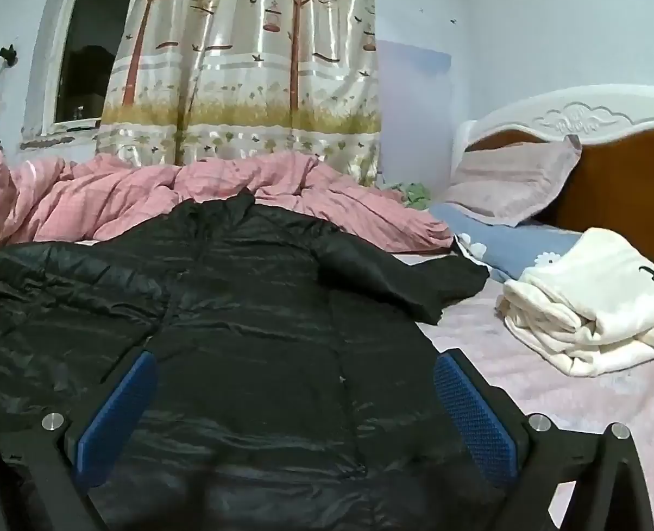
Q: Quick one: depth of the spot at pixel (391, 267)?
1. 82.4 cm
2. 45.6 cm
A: 2
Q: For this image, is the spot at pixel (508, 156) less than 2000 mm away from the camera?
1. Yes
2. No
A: 1
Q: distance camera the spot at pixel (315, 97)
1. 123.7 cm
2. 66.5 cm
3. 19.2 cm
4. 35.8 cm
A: 1
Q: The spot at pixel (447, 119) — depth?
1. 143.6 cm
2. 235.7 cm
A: 1
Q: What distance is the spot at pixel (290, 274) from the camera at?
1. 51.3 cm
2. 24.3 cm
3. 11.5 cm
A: 1
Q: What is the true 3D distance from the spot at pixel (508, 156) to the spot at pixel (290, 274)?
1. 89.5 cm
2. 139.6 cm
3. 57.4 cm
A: 1
